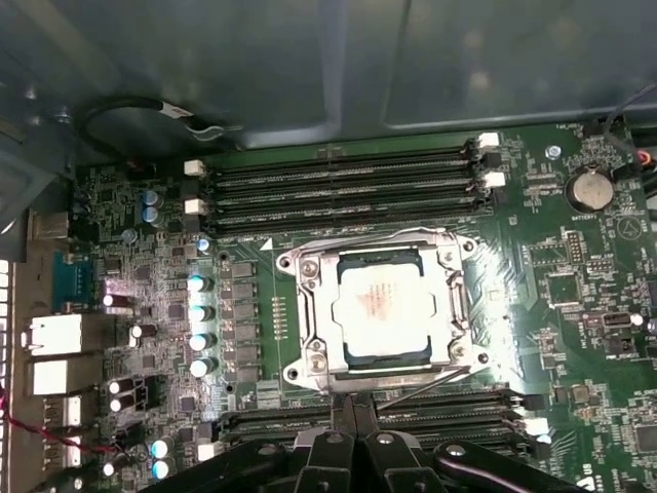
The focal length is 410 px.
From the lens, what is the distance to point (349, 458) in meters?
0.097

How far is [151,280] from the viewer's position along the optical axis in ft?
0.699

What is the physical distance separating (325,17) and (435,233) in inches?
4.58

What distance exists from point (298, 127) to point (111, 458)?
18.6 centimetres

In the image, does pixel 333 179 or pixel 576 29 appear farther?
pixel 333 179

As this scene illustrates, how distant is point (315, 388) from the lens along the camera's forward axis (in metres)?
0.201

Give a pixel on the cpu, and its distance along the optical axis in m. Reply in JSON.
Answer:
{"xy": [383, 307], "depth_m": 0.200}

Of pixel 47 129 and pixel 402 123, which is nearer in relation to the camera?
pixel 47 129

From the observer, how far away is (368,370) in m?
0.197

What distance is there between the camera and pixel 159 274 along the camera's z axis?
0.213 m

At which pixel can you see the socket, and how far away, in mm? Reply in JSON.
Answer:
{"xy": [312, 307], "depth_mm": 204}

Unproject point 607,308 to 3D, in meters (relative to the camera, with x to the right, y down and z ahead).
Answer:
(0.142, 0.029, 0.204)

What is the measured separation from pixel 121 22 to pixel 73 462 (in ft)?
0.616

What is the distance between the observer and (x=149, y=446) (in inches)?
7.89

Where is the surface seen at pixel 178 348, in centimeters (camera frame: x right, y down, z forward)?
(-7.6, 4.9, 20.8)

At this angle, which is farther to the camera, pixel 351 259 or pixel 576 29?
pixel 351 259

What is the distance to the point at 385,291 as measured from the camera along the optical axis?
0.660ft

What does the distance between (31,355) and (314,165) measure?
161mm

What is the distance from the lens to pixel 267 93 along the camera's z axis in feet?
0.575
